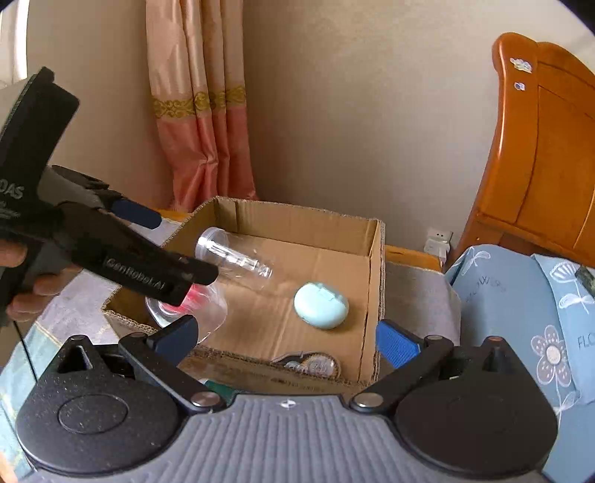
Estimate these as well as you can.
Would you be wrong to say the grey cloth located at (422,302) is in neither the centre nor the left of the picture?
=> No.
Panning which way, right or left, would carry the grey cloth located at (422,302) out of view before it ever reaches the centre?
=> Left.
